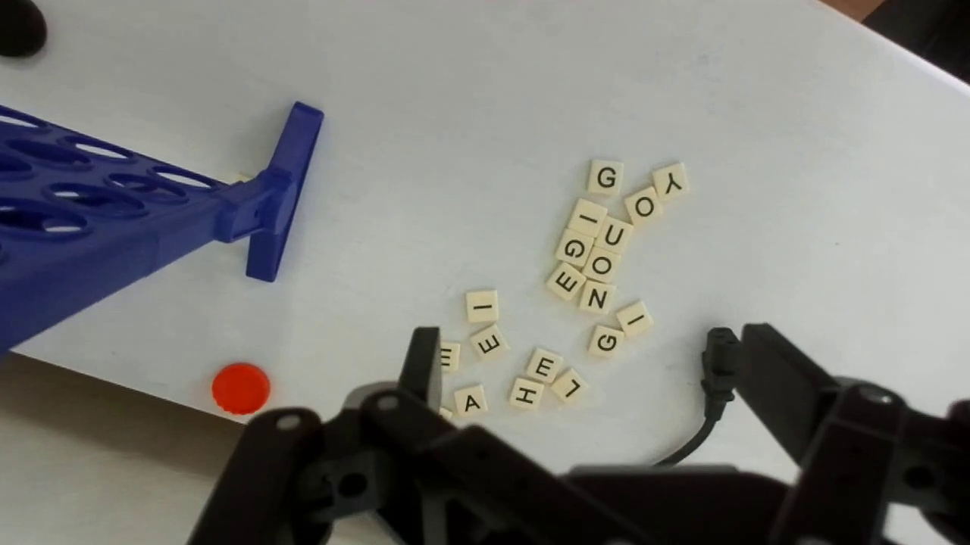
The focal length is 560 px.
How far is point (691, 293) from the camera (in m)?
0.342
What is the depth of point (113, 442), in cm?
36.2
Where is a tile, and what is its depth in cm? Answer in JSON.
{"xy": [471, 402], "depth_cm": 35.0}
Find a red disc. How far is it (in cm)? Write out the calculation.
Position in the image: (242, 389)
Edges: (210, 389), (270, 389)
Size in pixels = 270 - 210 = 60 px
True size: about 3.5 cm
Depth = focal length * true size / size in pixels = 560 * 3.5 / 60 = 32.7 cm
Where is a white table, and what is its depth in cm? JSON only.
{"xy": [833, 151], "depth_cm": 32.4}
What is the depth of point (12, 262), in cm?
13.9
